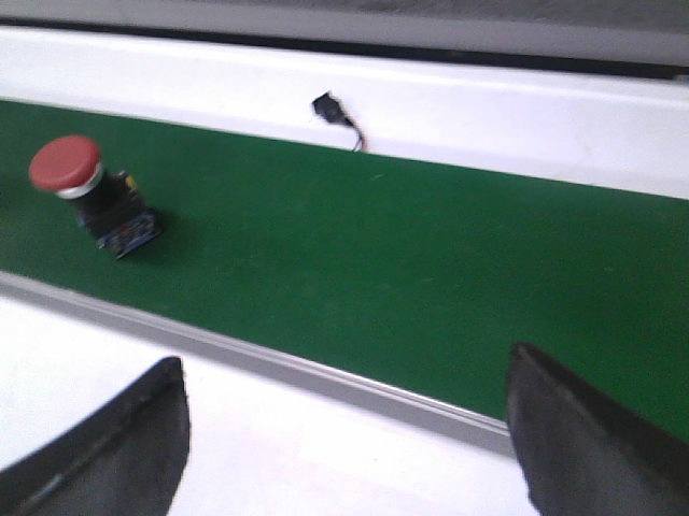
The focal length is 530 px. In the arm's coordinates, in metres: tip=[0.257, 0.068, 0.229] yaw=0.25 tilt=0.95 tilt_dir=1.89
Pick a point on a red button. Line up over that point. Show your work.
Red button: at (66, 161)
Going straight down, the gripper lands at: (390, 498)
Error right in the image ≈ -0.155 m
Error up in the image ≈ 0.155 m
Image right, in the arm's axes = (cos(yaw), sin(yaw)) = (cos(0.25), sin(0.25)) = (0.969, 0.247)
Image up, in the arm's axes = (-sin(yaw), cos(yaw)) = (-0.247, 0.969)
Move = error right × image right + error up × image up = -0.155 × (0.969, 0.247) + 0.155 × (-0.247, 0.969) = (-0.188, 0.112) m
New position = tip + move = (0.257, 0.068) + (-0.188, 0.112) = (0.069, 0.180) m
Distance to move = √((-0.188)² + 0.112²) = 0.219 m
Lined up before the move (within 0.02 m)? 0.219 ≥ 0.02, so no
